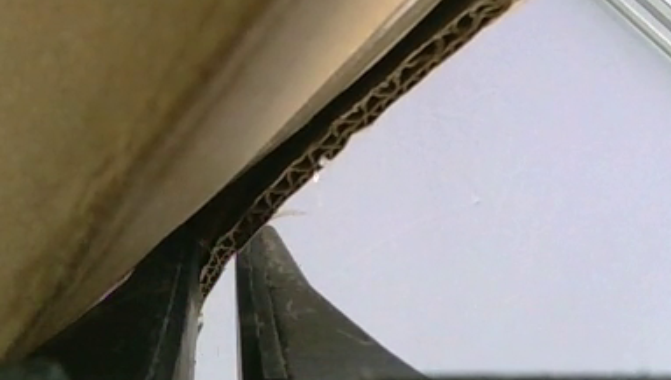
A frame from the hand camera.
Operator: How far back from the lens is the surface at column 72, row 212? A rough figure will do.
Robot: Around 9 centimeters
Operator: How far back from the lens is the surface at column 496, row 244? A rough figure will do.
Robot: Around 78 centimeters
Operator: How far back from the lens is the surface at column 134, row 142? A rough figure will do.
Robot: Around 8 centimeters
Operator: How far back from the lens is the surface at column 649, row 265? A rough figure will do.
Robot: Around 80 centimeters
